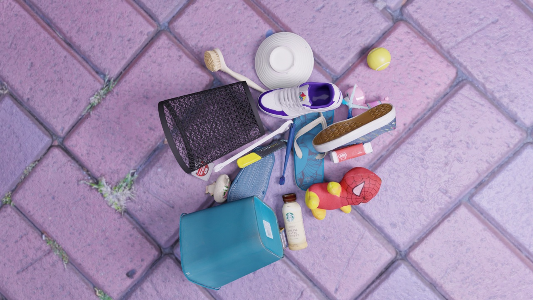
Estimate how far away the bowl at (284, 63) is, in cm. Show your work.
Edges: (254, 61), (313, 61)
Real size across the line of sight ~ 17.3 cm
Size in the image = 313 - 254 = 59 px
Focal length ~ 380 px
Depth = focal length * real size / size in the image = 380 * 17.3 / 59 = 111.4 cm
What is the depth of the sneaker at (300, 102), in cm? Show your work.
Edges: (260, 108), (341, 92)
Real size across the line of sight ~ 23.0 cm
Size in the image = sqrt((341 - 260)**2 + (108 - 92)**2) = 83 px
Depth = focal length * real size / size in the image = 380 * 23.0 / 83 = 105.3 cm
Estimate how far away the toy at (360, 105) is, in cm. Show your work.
Edges: (347, 117), (388, 98)
Real size across the line of sight ~ 13.0 cm
Size in the image = sqrt((388 - 347)**2 + (117 - 98)**2) = 45 px
Depth = focal length * real size / size in the image = 380 * 13.0 / 45 = 109.8 cm
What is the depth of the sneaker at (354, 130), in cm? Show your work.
Edges: (313, 146), (395, 113)
Real size across the line of sight ~ 23.9 cm
Size in the image = sqrt((395 - 313)**2 + (146 - 113)**2) = 88 px
Depth = focal length * real size / size in the image = 380 * 23.9 / 88 = 103.2 cm
